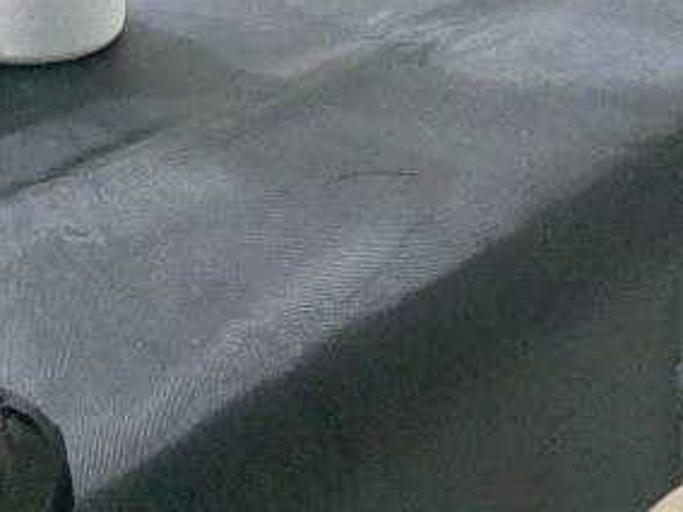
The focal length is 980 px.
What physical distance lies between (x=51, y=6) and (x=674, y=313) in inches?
7.83

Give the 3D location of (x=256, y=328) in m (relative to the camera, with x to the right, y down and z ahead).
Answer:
(-0.016, 0.014, 0.189)

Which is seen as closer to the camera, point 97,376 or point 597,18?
point 97,376

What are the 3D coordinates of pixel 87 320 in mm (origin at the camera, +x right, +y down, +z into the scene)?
(-49, 12, 186)

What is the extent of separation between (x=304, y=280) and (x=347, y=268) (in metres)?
0.011

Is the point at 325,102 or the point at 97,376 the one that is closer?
the point at 97,376

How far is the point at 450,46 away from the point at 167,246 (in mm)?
146

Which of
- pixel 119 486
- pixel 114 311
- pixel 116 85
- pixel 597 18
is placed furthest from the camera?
pixel 597 18

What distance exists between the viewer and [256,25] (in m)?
0.318

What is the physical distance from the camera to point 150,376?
6.85 inches

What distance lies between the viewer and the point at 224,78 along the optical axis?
28.3cm

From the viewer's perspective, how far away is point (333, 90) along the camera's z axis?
28.4 cm

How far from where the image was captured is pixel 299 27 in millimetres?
320

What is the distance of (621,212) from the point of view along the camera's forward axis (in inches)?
10.34

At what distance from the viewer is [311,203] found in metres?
0.230

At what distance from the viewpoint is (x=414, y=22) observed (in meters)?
0.333

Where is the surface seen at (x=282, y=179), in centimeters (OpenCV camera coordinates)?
(-1.4, -1.9, 23.9)

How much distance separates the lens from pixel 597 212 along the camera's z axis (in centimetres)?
25.4

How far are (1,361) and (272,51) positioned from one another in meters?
0.158

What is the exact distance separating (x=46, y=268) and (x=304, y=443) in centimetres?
6.6

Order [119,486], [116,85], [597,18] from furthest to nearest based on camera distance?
1. [597,18]
2. [116,85]
3. [119,486]

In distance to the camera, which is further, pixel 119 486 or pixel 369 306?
pixel 369 306
